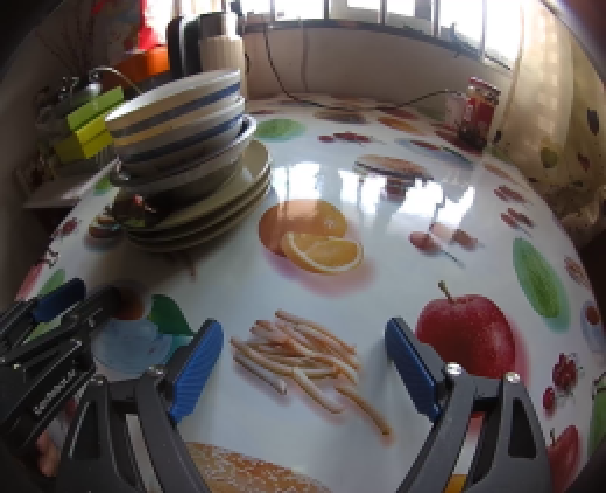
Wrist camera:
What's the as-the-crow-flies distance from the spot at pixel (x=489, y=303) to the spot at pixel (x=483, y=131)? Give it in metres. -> Estimated: 0.369m.
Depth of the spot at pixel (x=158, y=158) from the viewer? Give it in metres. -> I'd say 0.116m.
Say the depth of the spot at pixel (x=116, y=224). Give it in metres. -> 0.186m.
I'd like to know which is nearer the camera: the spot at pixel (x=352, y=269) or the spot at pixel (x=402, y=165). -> That would be the spot at pixel (x=352, y=269).
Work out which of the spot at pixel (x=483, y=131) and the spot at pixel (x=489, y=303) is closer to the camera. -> Going with the spot at pixel (x=489, y=303).
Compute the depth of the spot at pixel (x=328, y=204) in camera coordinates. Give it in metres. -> Around 0.187m.
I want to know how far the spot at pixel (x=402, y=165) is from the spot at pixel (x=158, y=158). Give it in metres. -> ~0.241m
